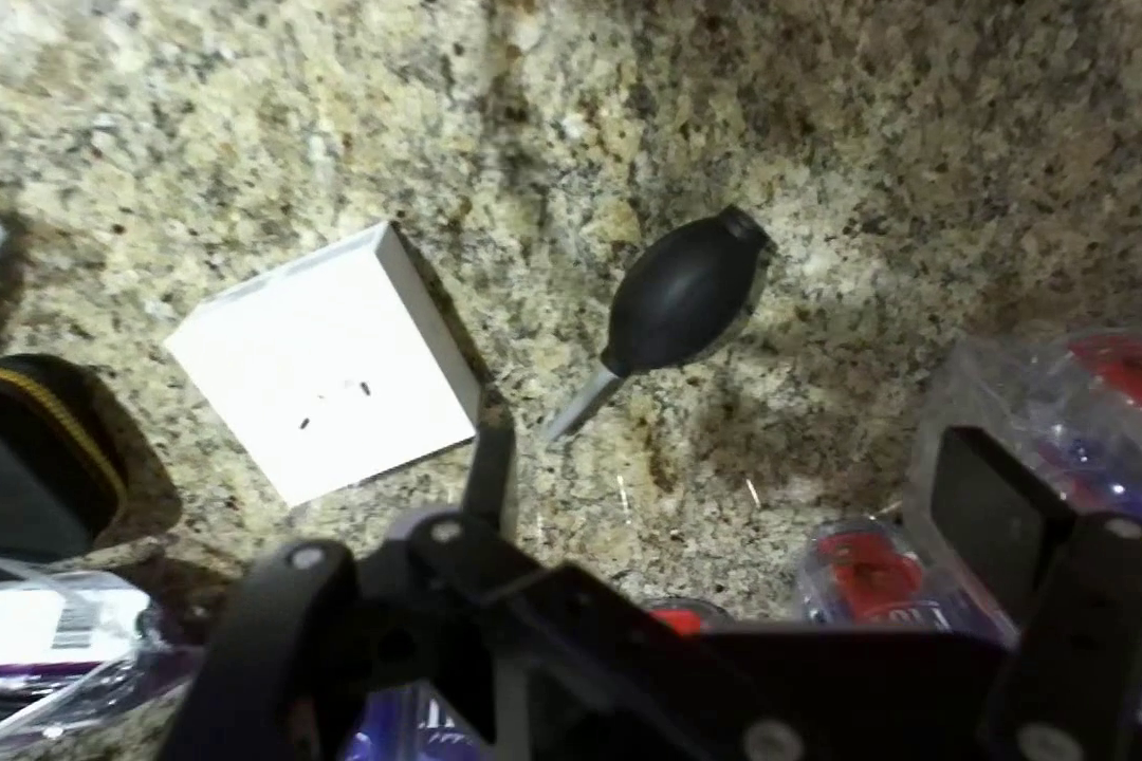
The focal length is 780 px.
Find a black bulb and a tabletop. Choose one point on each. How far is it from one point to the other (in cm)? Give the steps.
Black bulb: at (684, 292), depth ≈ 33.7 cm
Tabletop: at (855, 128), depth ≈ 35.8 cm
Difference in the image plane ≈ 11.3 cm
Depth difference = 35.8 − 33.7 = 2.1 cm
Total distance = √(difference in the image plane² + depth difference²) = √(11.3² + 2.1²) = 11.5 cm
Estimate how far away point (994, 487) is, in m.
0.137
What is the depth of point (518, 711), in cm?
9.8
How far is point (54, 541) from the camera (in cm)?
36.4
